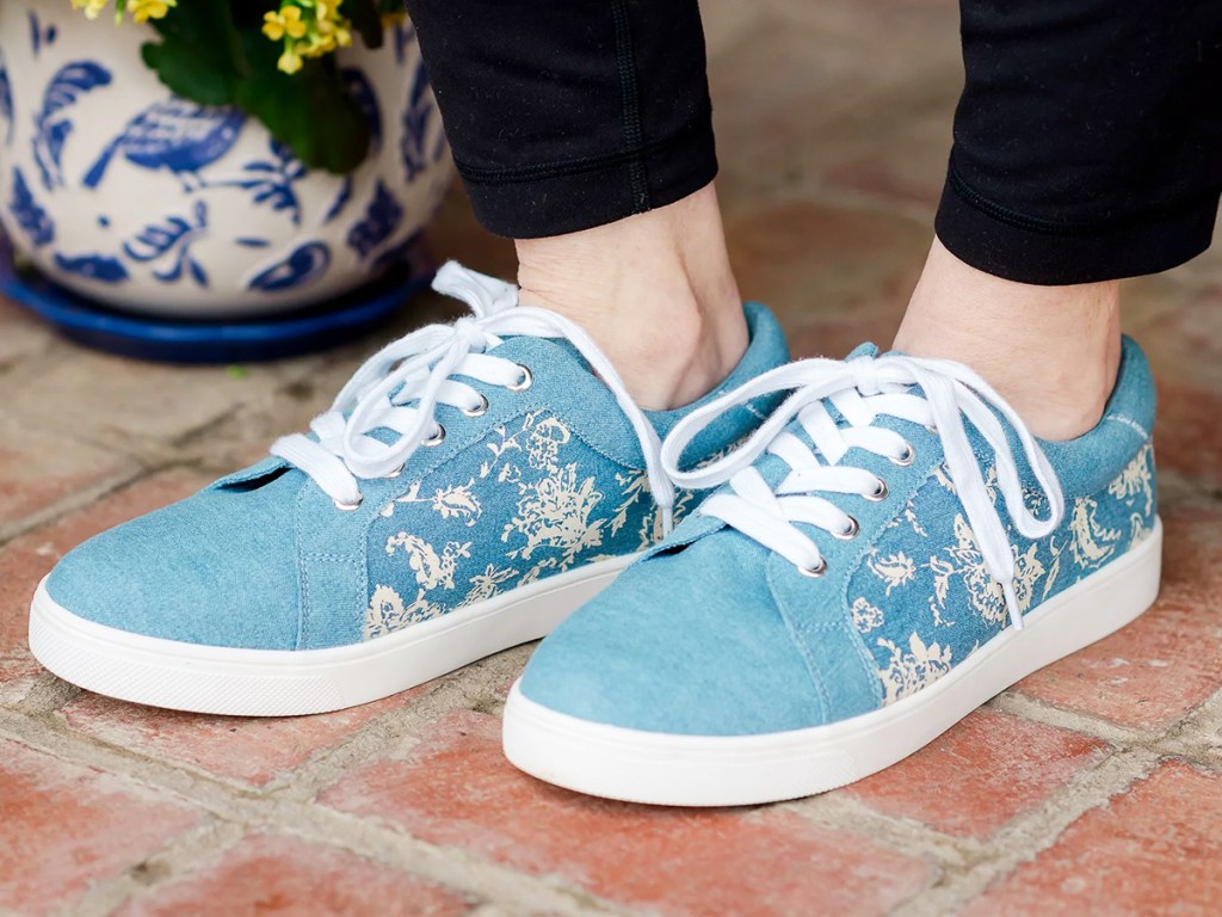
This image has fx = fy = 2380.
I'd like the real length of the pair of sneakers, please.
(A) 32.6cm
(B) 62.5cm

(A)

